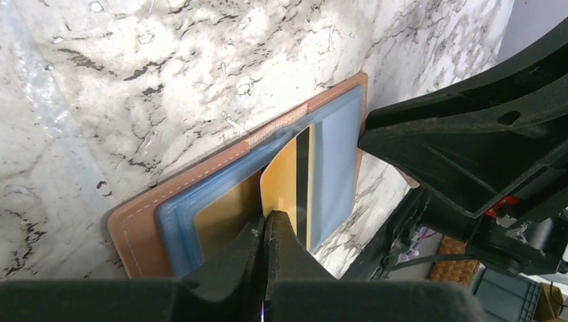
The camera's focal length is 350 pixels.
What distance separates the spot at pixel [349, 117] from the spot at pixel [184, 145]? I need it in mm.

108 millimetres

How far into the scene is the spot at pixel [117, 121], counting from the camera? I need it in mm.

98 millimetres

Does the camera see the spot at pixel [324, 24] at a greater distance than the spot at pixel [184, 145]?

yes

Which one's further back, the spot at pixel [348, 153] or the spot at pixel [104, 233]?

the spot at pixel [348, 153]

depth of the spot at pixel [475, 204]
I need it in mm.

198 millimetres

Give an estimate of the distance between the spot at pixel [117, 121] and the spot at pixel [475, 204]. I need it in mm.

189 millimetres

From where this photo was taken, how far away is the spot at pixel [349, 117]? I need it in mm.

198 millimetres

